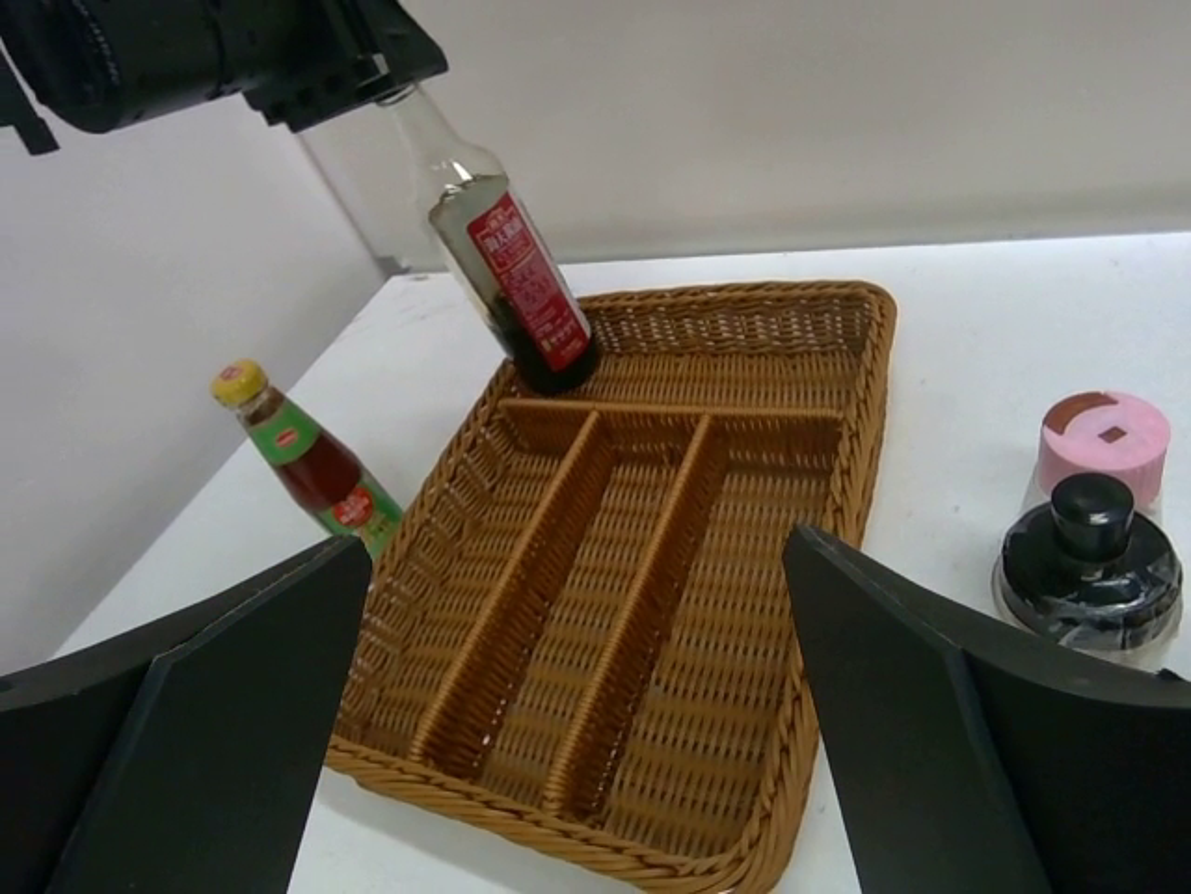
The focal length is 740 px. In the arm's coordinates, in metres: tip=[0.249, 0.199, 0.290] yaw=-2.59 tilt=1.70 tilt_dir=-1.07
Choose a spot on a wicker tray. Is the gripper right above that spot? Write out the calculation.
Wicker tray: pixel (535, 604)
Where the gripper would land: (774, 870)
Gap right in the image ≈ -0.123 m
Gap up in the image ≈ 0.176 m
Image right, in the arm's axes = (cos(yaw), sin(yaw)) = (cos(-2.59), sin(-2.59)) = (-0.852, -0.524)
Image up, in the arm's axes = (-sin(yaw), cos(yaw)) = (0.524, -0.852)
Move = gap right × image right + gap up × image up = -0.123 × (-0.852, -0.524) + 0.176 × (0.524, -0.852) = (0.197, -0.085) m
New position = tip + move = (0.249, 0.199) + (0.197, -0.085) = (0.446, 0.114) m
Length of the move = √(0.197² + (-0.085)²) = 0.215 m
Lined up (within 0.02 m)? 0.215 ≥ 0.02, so no
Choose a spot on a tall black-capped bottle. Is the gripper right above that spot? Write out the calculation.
Tall black-capped bottle: pixel (486, 233)
Where the gripper would land: (774, 870)
Gap right in the image ≈ -0.088 m
Gap up in the image ≈ 0.323 m
Image right, in the arm's axes = (cos(yaw), sin(yaw)) = (cos(-2.59), sin(-2.59)) = (-0.852, -0.524)
Image up, in the arm's axes = (-sin(yaw), cos(yaw)) = (0.524, -0.852)
Move = gap right × image right + gap up × image up = -0.088 × (-0.852, -0.524) + 0.323 × (0.524, -0.852) = (0.244, -0.229) m
New position = tip + move = (0.249, 0.199) + (0.244, -0.229) = (0.493, -0.030) m
Length of the move = √(0.244² + (-0.229)²) = 0.335 m
Lined up (within 0.02 m)? 0.335 ≥ 0.02, so no
